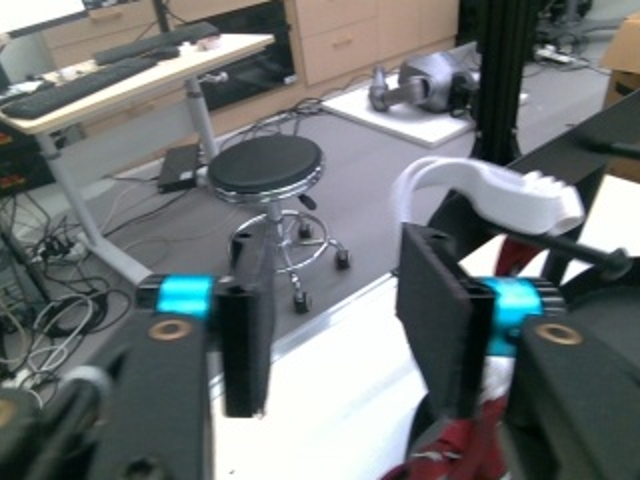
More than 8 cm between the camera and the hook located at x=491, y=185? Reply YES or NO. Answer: YES
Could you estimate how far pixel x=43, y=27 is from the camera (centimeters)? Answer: 120 cm
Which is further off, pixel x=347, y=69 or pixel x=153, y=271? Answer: Pixel x=347, y=69
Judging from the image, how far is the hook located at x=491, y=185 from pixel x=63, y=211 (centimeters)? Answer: 204 cm
